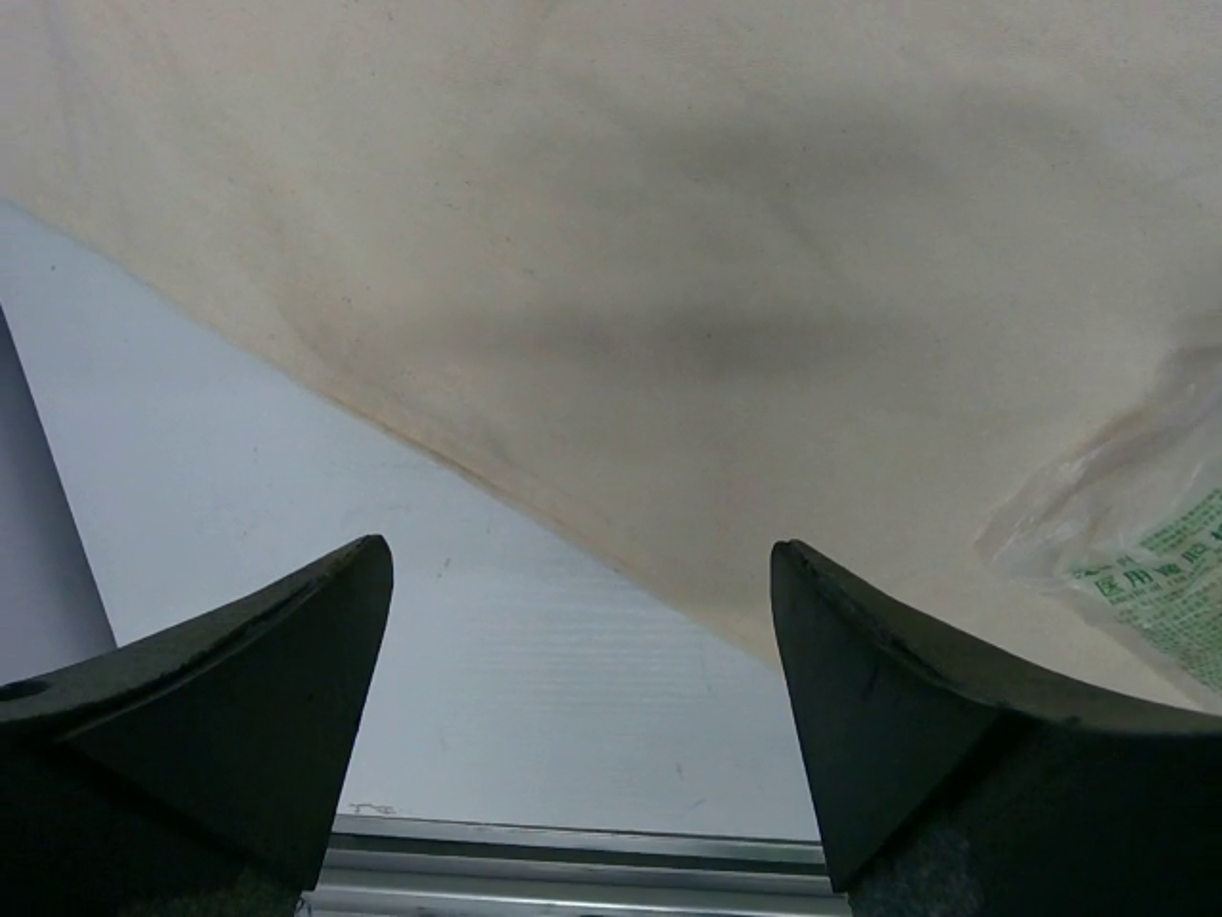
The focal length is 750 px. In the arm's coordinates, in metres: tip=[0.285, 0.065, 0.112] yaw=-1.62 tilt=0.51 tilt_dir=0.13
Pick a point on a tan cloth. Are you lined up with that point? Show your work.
Tan cloth: pixel (722, 277)
Where the gripper would land: (625, 407)
Offset right in the image ≈ 0.028 m
Offset up in the image ≈ 0.041 m
Image right, in the arm's axes = (cos(yaw), sin(yaw)) = (cos(-1.62), sin(-1.62)) = (-0.049, -0.999)
Image up, in the arm's axes = (-sin(yaw), cos(yaw)) = (0.999, -0.049)
Move = offset right × image right + offset up × image up = 0.028 × (-0.049, -0.999) + 0.041 × (0.999, -0.049) = (0.040, -0.030) m
Goal = tip + move = (0.285, 0.065) + (0.040, -0.030) = (0.325, 0.035) m
Distance to move = √(0.040² + (-0.030)²) = 0.050 m
Lined up (within 0.02 m)? 0.050 ≥ 0.02, so no
